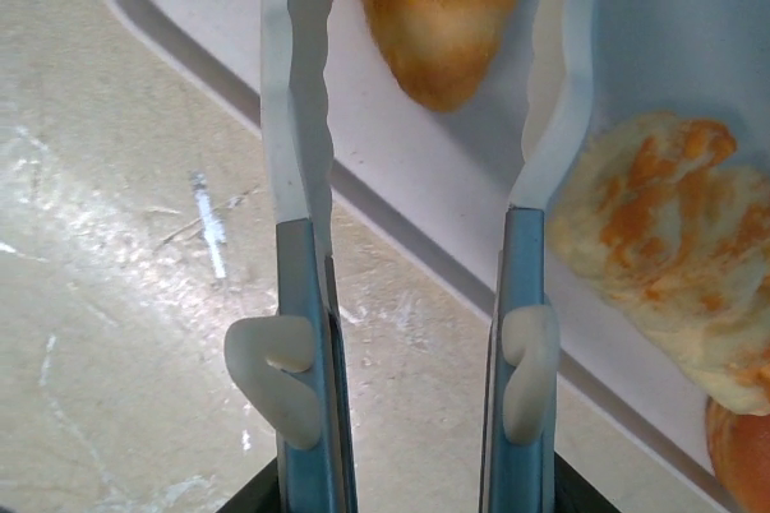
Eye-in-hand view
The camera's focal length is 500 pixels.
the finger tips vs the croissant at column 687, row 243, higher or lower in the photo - lower
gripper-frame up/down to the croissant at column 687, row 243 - 2.1 centimetres up
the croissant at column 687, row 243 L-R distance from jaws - 8.0 centimetres right
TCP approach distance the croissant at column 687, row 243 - 7.0 centimetres
